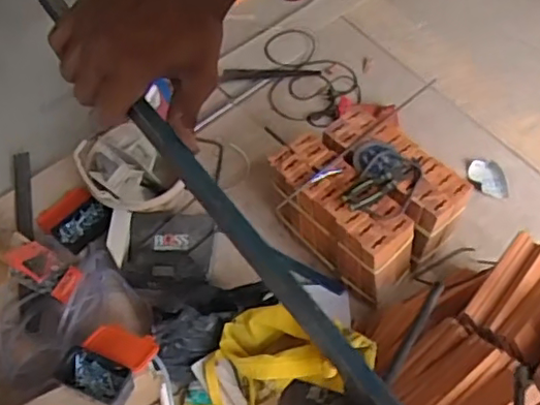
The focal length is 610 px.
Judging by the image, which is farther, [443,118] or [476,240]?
[443,118]

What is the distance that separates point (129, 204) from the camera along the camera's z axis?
1.367 metres

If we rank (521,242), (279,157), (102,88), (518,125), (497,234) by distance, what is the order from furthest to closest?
(518,125) > (497,234) > (279,157) > (521,242) > (102,88)

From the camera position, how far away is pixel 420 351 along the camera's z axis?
3.681ft

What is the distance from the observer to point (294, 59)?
1863 mm

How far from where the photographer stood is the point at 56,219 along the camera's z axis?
1.536 metres

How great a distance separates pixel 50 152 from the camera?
1.672 meters

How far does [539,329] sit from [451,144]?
2.236 ft

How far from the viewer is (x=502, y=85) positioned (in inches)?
68.54

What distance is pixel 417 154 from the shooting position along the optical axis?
4.488 ft

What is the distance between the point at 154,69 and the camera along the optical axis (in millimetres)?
391

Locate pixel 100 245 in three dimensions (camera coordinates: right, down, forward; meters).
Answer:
(-0.391, 0.099, 1.399)

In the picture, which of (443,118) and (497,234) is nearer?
(497,234)

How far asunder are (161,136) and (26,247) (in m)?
1.080

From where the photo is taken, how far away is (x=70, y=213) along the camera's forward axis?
151.5cm

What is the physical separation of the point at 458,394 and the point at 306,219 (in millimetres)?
496

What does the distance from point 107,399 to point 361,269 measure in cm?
58.3

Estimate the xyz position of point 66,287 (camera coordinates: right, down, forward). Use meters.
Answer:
(-0.457, 0.191, 1.356)

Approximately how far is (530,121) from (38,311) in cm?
135.4

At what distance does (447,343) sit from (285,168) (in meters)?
0.503

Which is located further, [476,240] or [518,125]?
[518,125]

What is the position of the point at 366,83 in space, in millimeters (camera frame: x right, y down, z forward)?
(276, -343, 1787)

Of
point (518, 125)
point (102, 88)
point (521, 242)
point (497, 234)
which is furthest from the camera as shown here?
point (518, 125)
